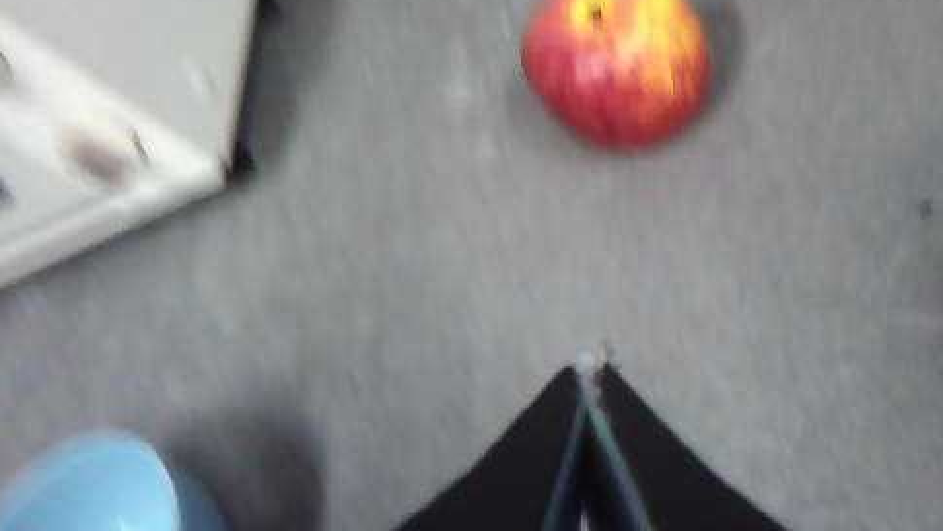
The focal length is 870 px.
Input: Which way must the camera pan, right or left, for the blue bowl at (102, 506) to leave the frame without ever passing the middle?
Output: Right
Input: If the image were rotated 180 degrees, which side would the apple be on, left or right?
Output: Left
